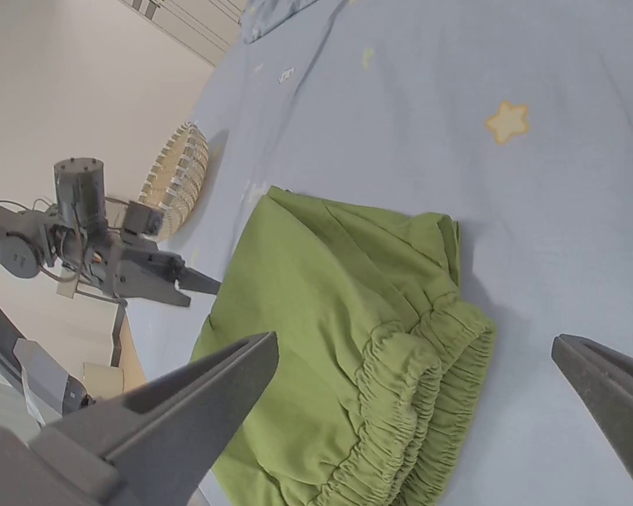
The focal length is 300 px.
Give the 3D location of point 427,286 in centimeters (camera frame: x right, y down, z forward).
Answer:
(6.0, 2.0, 16.0)

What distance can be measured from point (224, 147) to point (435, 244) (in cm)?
54.4

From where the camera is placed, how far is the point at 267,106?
1.668 ft

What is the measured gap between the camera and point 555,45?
0.463 feet

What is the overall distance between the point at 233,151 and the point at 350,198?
1.185ft

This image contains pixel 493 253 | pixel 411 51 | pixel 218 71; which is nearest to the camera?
pixel 493 253

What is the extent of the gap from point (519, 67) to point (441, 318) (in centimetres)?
19.7

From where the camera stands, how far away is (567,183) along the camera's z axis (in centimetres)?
12.8

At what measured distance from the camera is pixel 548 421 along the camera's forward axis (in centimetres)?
11.5

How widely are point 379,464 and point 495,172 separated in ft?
0.595

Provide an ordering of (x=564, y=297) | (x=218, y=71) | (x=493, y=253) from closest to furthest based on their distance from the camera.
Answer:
(x=564, y=297), (x=493, y=253), (x=218, y=71)

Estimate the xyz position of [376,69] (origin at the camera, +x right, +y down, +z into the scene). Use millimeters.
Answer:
(60, -208, 299)

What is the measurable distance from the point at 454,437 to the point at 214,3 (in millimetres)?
2109

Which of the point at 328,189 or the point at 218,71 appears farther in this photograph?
the point at 218,71

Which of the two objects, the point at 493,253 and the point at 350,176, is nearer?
the point at 493,253

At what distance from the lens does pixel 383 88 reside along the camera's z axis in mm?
279

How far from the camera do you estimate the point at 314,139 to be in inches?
13.66

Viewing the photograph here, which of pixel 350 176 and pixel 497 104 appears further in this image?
pixel 350 176

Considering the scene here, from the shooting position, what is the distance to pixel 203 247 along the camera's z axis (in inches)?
19.84

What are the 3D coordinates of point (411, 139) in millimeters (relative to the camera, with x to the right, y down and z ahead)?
(77, -94, 230)

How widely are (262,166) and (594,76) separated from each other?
1.323ft

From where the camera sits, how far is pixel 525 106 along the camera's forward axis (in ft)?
0.513

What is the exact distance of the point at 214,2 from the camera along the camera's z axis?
1.415 m
